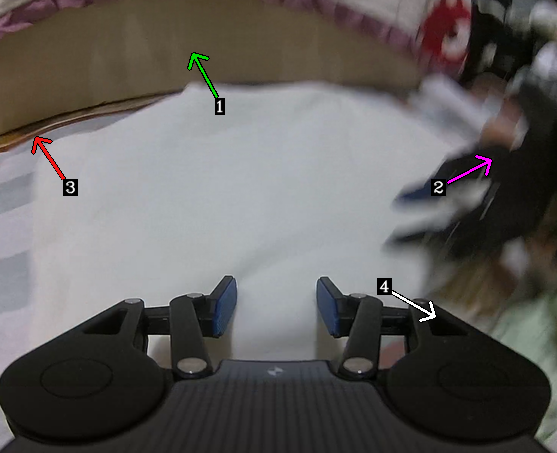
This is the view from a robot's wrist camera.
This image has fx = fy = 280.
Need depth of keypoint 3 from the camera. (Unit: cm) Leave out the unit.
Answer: 31.4
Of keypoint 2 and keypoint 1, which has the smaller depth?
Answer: keypoint 2
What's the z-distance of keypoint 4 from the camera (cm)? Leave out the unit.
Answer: 8.3
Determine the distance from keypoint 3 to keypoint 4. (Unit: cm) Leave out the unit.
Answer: 52.8
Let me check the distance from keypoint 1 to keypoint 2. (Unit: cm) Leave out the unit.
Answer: 45.4
